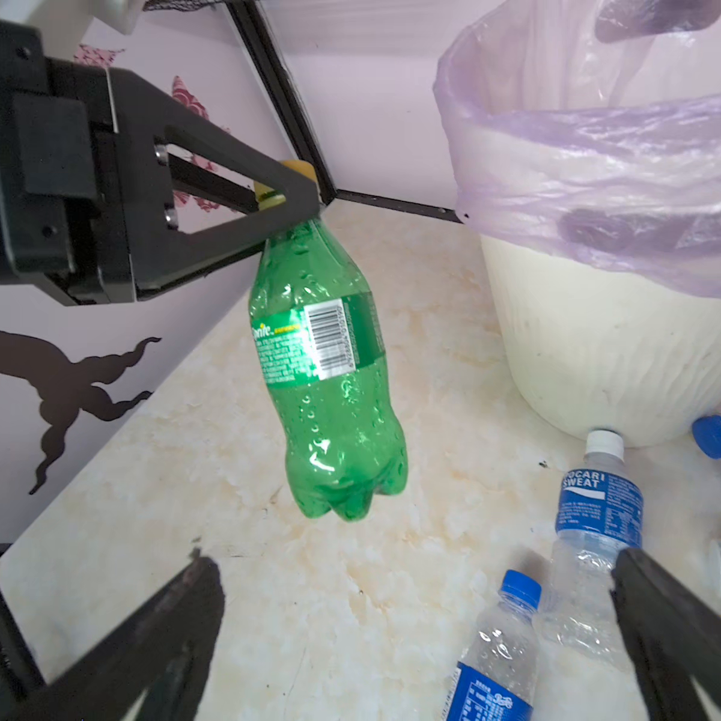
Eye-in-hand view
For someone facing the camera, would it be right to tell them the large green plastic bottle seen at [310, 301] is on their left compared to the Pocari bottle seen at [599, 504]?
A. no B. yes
A.
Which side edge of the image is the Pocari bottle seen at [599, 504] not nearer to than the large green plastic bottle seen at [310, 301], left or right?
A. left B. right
A.
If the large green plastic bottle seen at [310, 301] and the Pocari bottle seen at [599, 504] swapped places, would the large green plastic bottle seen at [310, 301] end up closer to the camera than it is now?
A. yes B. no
B.
